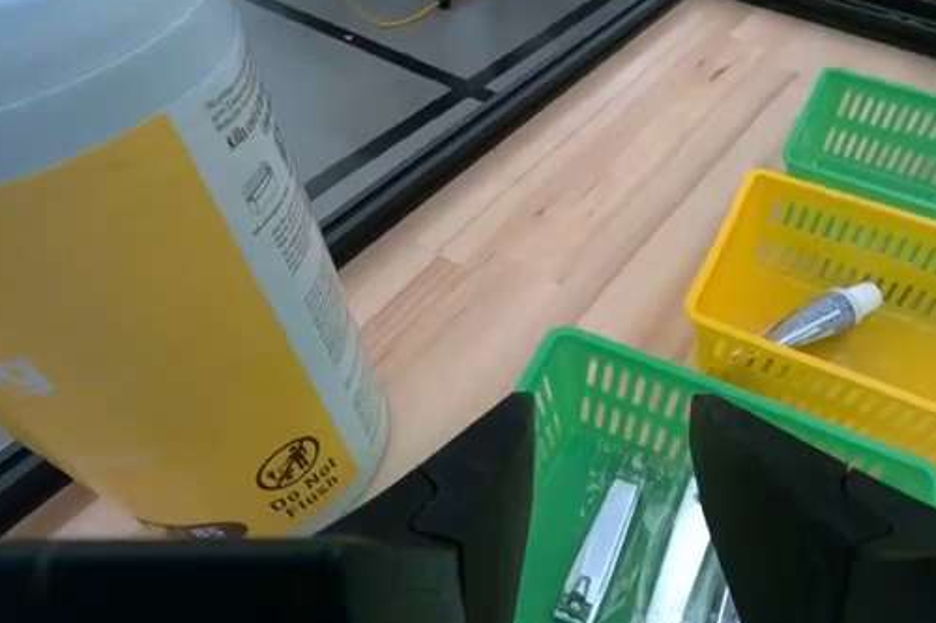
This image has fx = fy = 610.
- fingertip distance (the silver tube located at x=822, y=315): 21.8 cm
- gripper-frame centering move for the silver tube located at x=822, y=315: 11.6 cm to the right and 4.3 cm down
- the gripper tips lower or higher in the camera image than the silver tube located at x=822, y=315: lower
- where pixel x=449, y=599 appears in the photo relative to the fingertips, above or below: below
